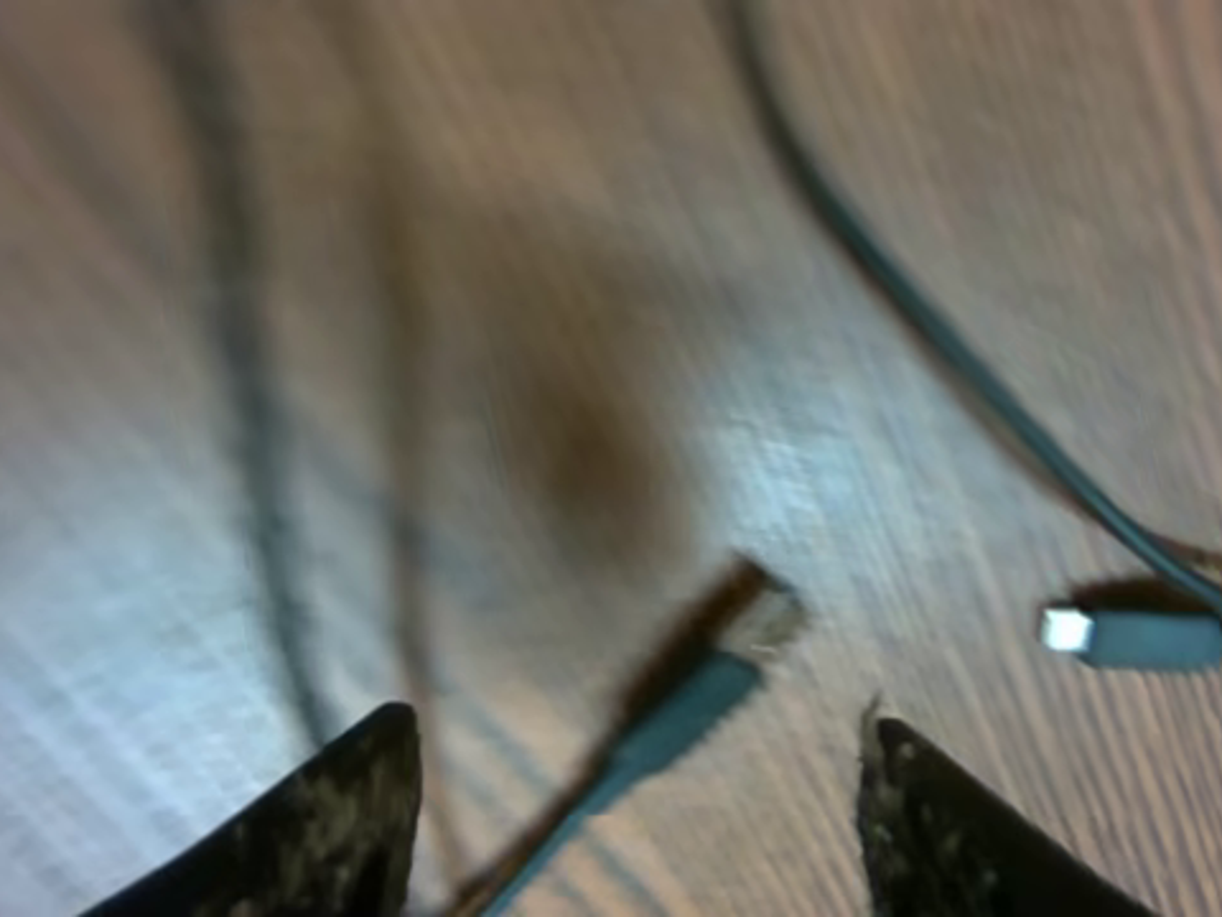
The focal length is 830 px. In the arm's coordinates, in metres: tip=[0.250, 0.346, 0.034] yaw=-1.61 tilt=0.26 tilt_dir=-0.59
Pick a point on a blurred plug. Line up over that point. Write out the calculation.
Blurred plug: at (688, 701)
Going straight down, the gripper lands at: (611, 602)
Error right in the picture ≈ 0.013 m
Error up in the picture ≈ -0.016 m
Picture right, in the arm's axes = (cos(yaw), sin(yaw)) = (cos(-1.61), sin(-1.61)) = (-0.039, -0.999)
Picture up, in the arm's axes = (-sin(yaw), cos(yaw)) = (0.999, -0.039)
Move = error right · picture right + error up · picture up = 0.013 · (-0.039, -0.999) + (-0.016) · (0.999, -0.039) = (-0.016, -0.012) m
Goal = tip + move = (0.250, 0.346) + (-0.016, -0.012) = (0.234, 0.334) m
Length of the move = √((-0.016)² + (-0.012)²) = 0.02000 m
Lined up already (within 0.02 m)? 0.02000 ≥ 0.02, so no
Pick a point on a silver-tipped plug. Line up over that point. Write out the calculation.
Silver-tipped plug: at (1159, 635)
Going straight down, the gripper lands at: (611, 602)
Error right in the picture ≈ 0.098 m
Error up in the picture ≈ -0.009 m
Picture right, in the arm's axes = (cos(yaw), sin(yaw)) = (cos(-1.61), sin(-1.61)) = (-0.039, -0.999)
Picture up, in the arm's axes = (-sin(yaw), cos(yaw)) = (0.999, -0.039)
Move = error right · picture right + error up · picture up = 0.098 · (-0.039, -0.999) + (-0.009) · (0.999, -0.039) = (-0.013, -0.098) m
Goal = tip + move = (0.250, 0.346) + (-0.013, -0.098) = (0.237, 0.248) m
Length of the move = √((-0.013)² + (-0.098)²) = 0.099 m
Lined up already (within 0.02 m)? 0.099 ≥ 0.02, so no
